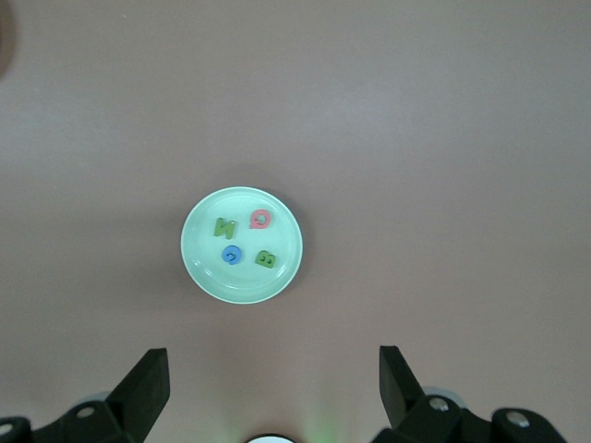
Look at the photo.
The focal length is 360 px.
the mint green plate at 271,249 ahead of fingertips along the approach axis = 44.0 cm
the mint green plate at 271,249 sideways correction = 2.8 cm to the left
